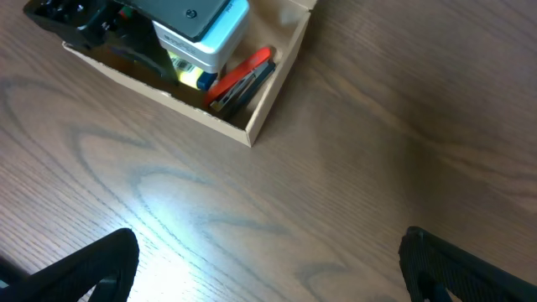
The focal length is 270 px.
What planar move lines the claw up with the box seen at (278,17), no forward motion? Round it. 1 cm right, then 8 cm up
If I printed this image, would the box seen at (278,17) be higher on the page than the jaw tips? yes
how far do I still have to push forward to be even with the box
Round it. 25 cm
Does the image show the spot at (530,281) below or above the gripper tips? below
